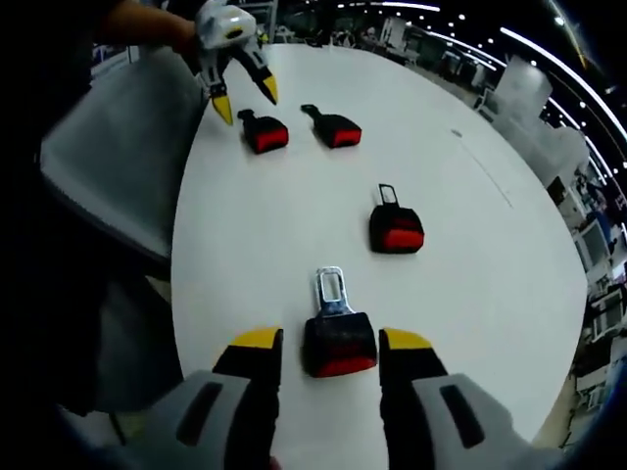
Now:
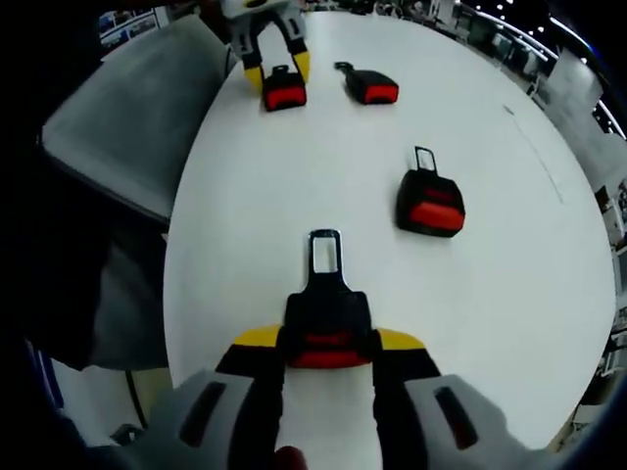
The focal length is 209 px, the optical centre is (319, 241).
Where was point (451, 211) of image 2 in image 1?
[413, 234]
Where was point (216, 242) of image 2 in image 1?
[219, 278]
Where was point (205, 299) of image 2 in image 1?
[216, 330]
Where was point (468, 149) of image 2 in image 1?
[423, 177]
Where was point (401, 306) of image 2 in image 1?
[384, 314]
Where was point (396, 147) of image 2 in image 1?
[362, 184]
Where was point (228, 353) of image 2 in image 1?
on the gripper
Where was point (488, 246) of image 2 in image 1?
[447, 256]
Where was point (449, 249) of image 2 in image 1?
[416, 264]
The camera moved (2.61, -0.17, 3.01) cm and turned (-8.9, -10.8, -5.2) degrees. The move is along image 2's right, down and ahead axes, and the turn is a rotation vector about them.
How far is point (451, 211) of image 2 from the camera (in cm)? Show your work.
In image 1: (413, 234)
Lens distortion: too large to triangulate
Estimated depth ≈ 13.0 cm
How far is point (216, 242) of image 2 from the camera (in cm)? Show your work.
In image 1: (219, 278)
Lens distortion: too large to triangulate
Estimated depth ≈ 15.1 cm
